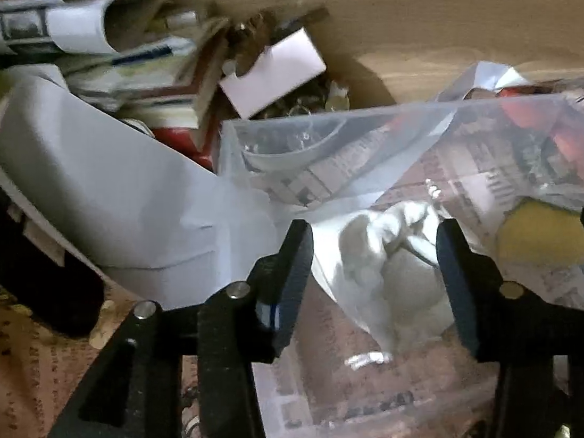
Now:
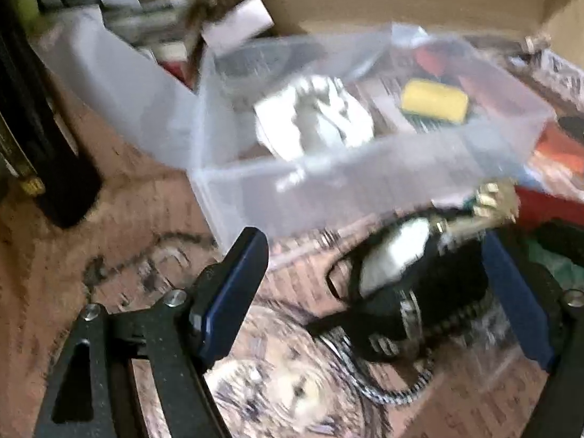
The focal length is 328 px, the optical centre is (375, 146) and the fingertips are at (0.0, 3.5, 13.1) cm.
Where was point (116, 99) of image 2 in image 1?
[101, 194]
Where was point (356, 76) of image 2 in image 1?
[434, 136]
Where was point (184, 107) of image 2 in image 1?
[200, 193]
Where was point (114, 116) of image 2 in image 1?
[102, 216]
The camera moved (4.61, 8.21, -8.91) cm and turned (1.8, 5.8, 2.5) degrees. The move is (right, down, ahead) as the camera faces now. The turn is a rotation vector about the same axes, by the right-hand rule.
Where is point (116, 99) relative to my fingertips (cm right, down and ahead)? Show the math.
Same point in image 1: (101, 194)
Lens distortion: too large to triangulate
Depth by eye ≈ 21.4 cm
Right of the camera ≈ -22.3 cm
Down from the camera ≈ -4.0 cm
Offset = (right, down, depth) - fingertips = (-22.3, -4.0, 21.4) - (0.0, 3.5, 13.1) = (-22.3, -7.5, 8.3) cm
Would the fingertips close on that exact spot? no
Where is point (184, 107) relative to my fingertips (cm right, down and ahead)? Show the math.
Same point in image 1: (200, 193)
Lens distortion: too large to triangulate
Depth by eye ≈ 27.6 cm
Right of the camera ≈ -18.5 cm
Down from the camera ≈ -3.8 cm
Offset = (right, down, depth) - fingertips = (-18.5, -3.8, 27.6) - (0.0, 3.5, 13.1) = (-18.5, -7.3, 14.5) cm
Would the fingertips close on that exact spot? no
